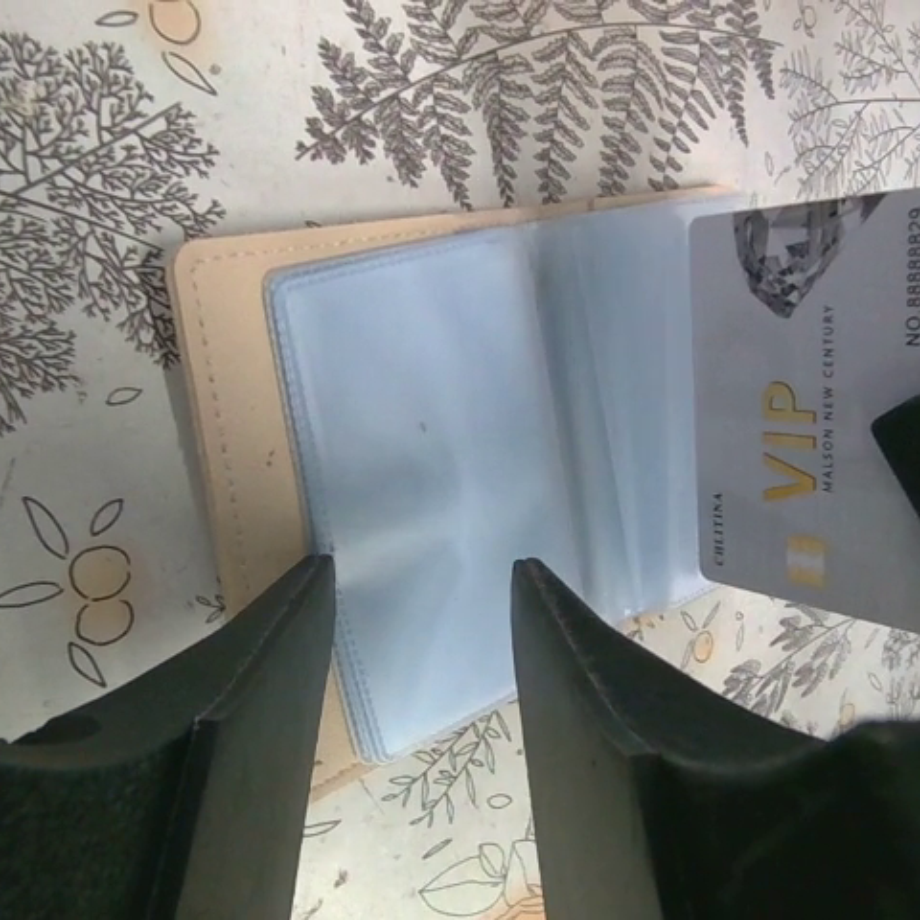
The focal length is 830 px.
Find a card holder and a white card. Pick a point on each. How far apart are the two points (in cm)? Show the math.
Card holder: at (483, 349), depth ≈ 16.8 cm
White card: at (817, 276), depth ≈ 15.7 cm
Offset across the image ≈ 6.4 cm
Depth offset = 16.8 − 15.7 = 1.1 cm
Distance = √(offset across the image² + depth offset²) = √(6.4² + 1.1²) = 6.5 cm
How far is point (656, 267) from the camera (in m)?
0.199
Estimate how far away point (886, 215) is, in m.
0.148
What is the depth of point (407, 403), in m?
0.159
